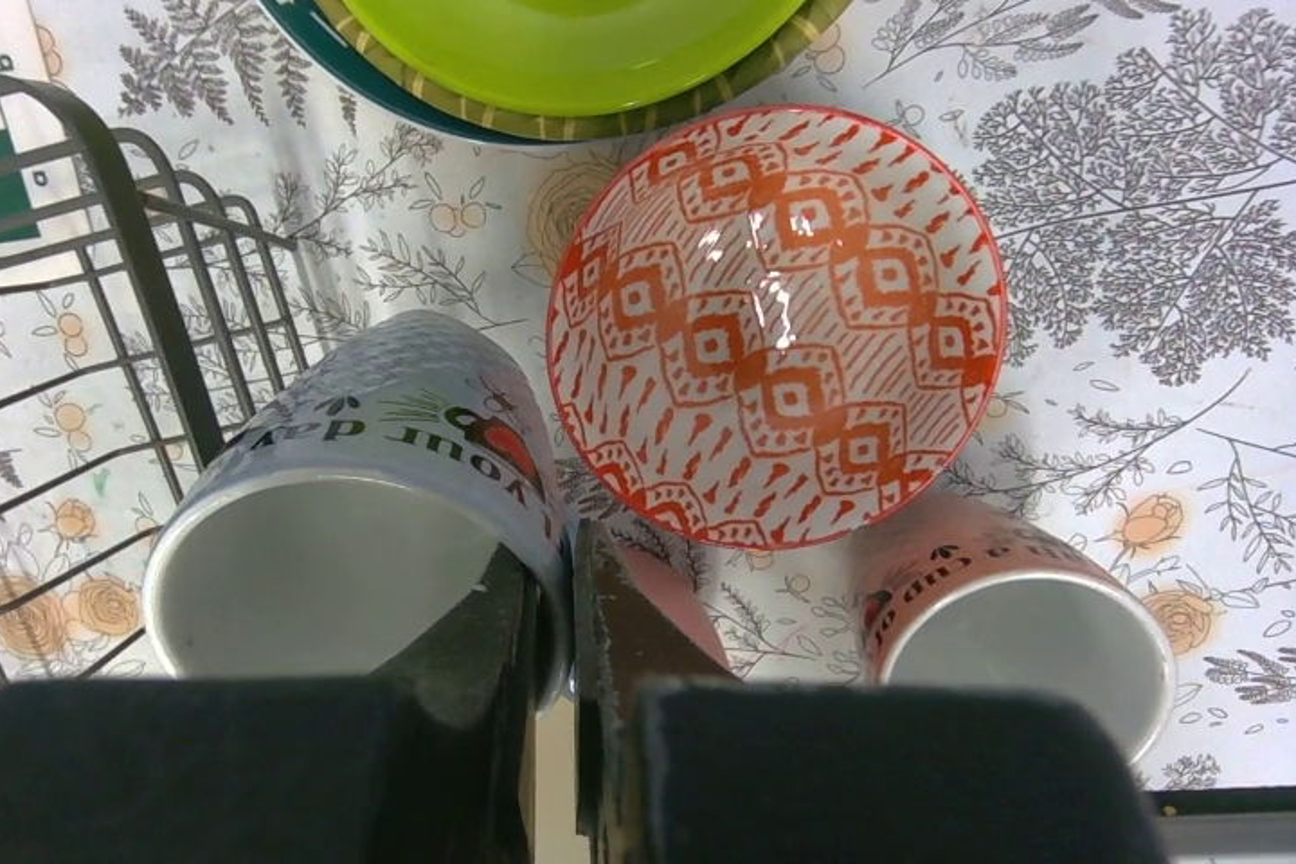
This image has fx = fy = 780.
1. Which way, right or left, is the correct direction to pan the camera to centre the mug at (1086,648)?
[a] left [b] right
[b]
2. In the picture, is moving to the mug from the centre a move away from or towards the right edge?
[a] away from [b] towards
[b]
